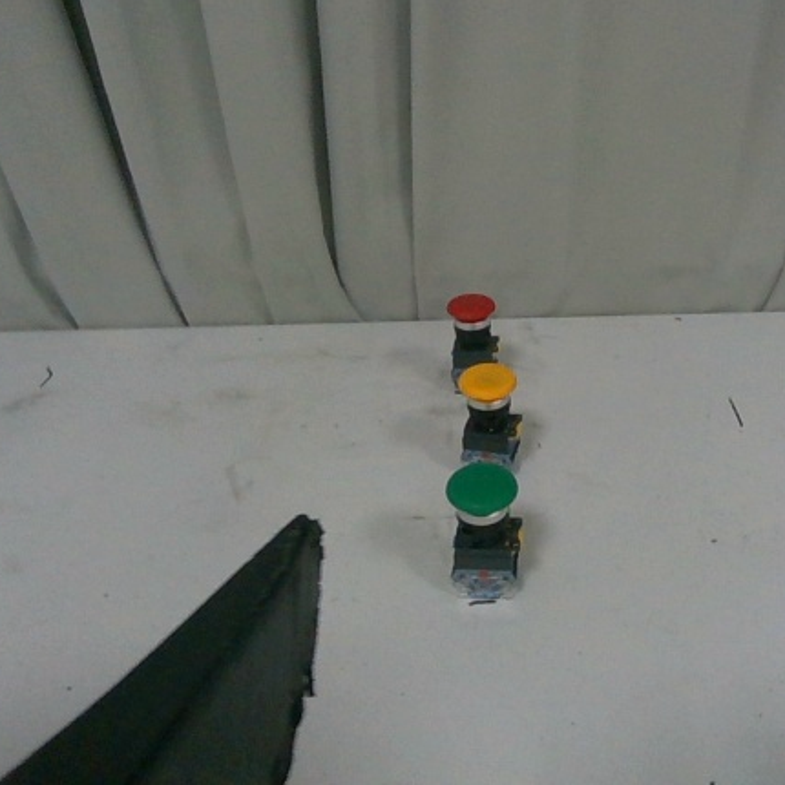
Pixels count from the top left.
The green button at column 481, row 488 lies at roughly 38.8 cm from the camera.
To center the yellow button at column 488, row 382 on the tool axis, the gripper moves 1.6 cm to the left and 18.6 cm down.
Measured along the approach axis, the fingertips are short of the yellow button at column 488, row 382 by 33.2 cm.
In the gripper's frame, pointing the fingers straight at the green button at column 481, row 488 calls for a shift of 1.8 cm to the left and 18.6 cm down.
